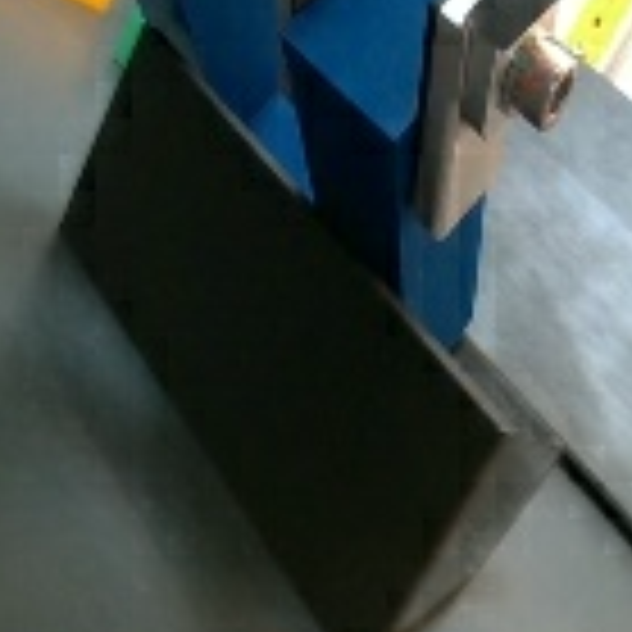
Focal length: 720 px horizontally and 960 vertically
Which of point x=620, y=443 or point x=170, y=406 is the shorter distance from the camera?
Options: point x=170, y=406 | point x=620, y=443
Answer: point x=170, y=406
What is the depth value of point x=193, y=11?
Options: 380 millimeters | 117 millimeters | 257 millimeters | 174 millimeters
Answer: 174 millimeters
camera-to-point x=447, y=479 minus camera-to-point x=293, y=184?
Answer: -23 millimeters
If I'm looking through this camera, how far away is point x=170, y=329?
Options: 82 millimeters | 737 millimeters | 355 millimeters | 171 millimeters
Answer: 171 millimeters
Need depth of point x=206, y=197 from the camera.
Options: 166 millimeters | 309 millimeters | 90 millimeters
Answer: 166 millimeters
